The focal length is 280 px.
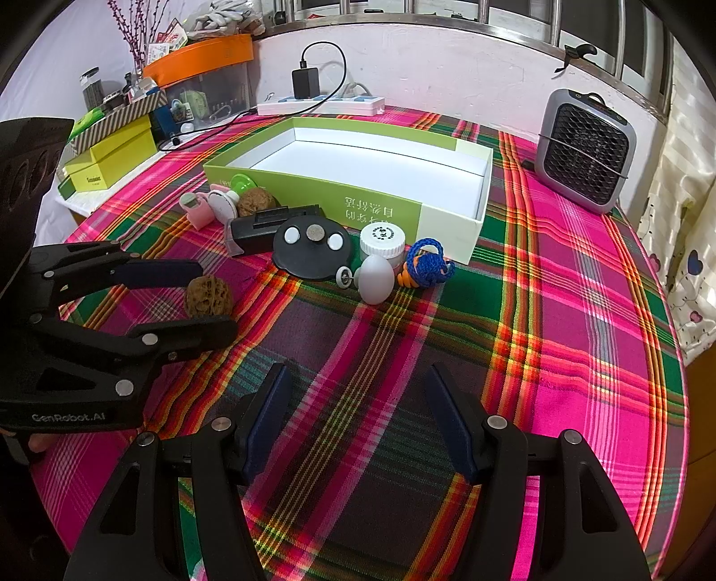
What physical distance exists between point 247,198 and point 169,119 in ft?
1.927

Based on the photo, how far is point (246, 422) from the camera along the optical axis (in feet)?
0.242

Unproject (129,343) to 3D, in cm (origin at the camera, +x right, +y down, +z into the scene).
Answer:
(-8.9, 1.7, 8.0)

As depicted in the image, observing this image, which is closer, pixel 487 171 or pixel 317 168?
pixel 487 171

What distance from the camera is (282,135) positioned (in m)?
0.283

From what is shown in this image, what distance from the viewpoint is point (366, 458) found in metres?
0.101

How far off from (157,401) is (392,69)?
614mm

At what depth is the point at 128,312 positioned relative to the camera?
0.149m

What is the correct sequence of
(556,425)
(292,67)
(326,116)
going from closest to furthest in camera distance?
1. (556,425)
2. (326,116)
3. (292,67)

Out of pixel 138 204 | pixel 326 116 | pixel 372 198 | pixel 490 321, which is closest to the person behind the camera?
pixel 490 321

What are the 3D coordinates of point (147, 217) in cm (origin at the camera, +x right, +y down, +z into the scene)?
(-23.0, -9.0, 22.8)

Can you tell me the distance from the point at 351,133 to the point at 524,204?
7.98 inches

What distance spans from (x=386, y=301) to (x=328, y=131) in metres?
0.245

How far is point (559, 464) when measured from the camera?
5.3 cm

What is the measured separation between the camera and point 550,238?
18.9cm

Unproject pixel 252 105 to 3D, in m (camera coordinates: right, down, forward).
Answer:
(-0.272, -0.512, 0.552)

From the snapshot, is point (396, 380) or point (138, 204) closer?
point (396, 380)

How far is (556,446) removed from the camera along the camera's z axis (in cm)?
6.1

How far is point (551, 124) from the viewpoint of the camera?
0.655 ft

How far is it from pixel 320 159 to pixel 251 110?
39.2 cm

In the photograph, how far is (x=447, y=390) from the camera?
91mm

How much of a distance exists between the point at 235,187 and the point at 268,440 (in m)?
0.194

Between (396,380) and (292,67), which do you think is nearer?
(396,380)
